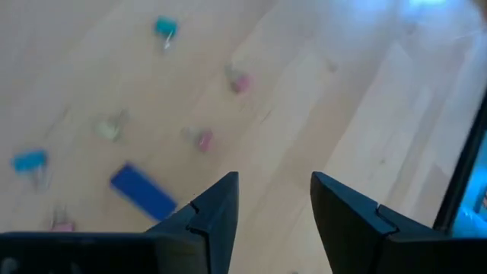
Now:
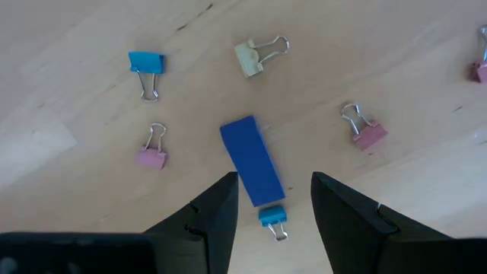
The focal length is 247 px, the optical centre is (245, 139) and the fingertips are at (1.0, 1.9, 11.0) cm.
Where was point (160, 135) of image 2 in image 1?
[62, 209]
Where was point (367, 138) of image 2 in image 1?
[206, 141]
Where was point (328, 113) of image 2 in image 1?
[175, 138]
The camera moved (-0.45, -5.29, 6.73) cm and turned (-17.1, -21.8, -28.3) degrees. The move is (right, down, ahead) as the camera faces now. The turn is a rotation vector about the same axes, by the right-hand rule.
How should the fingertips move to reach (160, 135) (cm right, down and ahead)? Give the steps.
Match in image 1: (62, 209)
Lens distortion: small
Without the rotation = (62, 209) rotated by (17.1, 21.8, 28.3) degrees = (184, 72)
Disparity in y = 72 - 135 = -63 px
Pixels from centre = 72 - 139 = -67 px
Depth = (focal length * move down - pixels from centre * move ahead) / disparity = (247 * (-5.29) - (-67) * 6.73) / (-63) = (-1306.63 - (-450.91)) / (-63) = -855.72 / (-63) = 13.6 cm
Right of the camera = (x - centre x) * depth / focal length = (160 - 245) * 13.6 / 247 = -4.7 cm
Down from the camera = (y - centre y) * depth / focal length = (135 - 139) * 13.6 / 247 = -0.2 cm
From the fingertips = (right, down, depth) - fingertips = (-4.7, -0.2, 13.6) - (1.0, 1.9, 11.0) = (-5.7, -2.1, 2.6) cm
Would the fingertips close on that exact spot? no
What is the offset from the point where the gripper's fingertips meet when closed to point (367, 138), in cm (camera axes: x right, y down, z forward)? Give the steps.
Match in image 1: (206, 141)
Lens distortion: small
Without the rotation = (206, 141) rotated by (17.1, 21.8, 28.3) degrees = (322, 71)
Disparity in y = 71 - 138 = -67 px
Pixels from centre = 71 - 139 = -68 px
Depth = (focal length * move down - pixels from centre * move ahead) / disparity = (247 * (-5.29) - (-68) * 6.73) / (-67) = (-1306.63 - (-457.64)) / (-67) = -848.99 / (-67) = 12.7 cm
Right of the camera = (x - centre x) * depth / focal length = (367 - 245) * 12.7 / 247 = 6.3 cm
Down from the camera = (y - centre y) * depth / focal length = (138 - 139) * 12.7 / 247 = -0.1 cm
From the fingertips = (right, down, depth) - fingertips = (6.3, -0.1, 12.7) - (1.0, 1.9, 11.0) = (5.3, -2.0, 1.7) cm
Would the fingertips close on that exact spot? no
